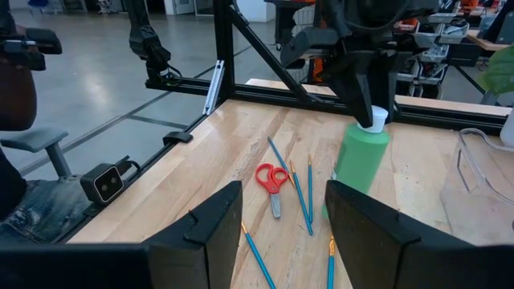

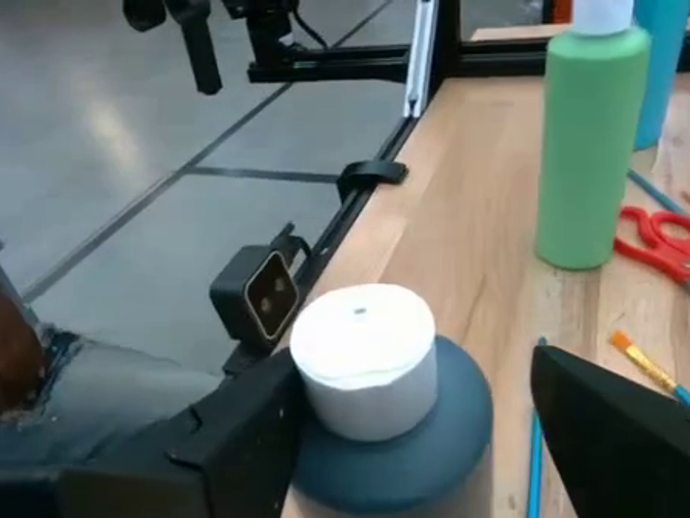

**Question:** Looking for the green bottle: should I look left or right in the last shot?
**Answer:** right

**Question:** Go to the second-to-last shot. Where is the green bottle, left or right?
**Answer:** right

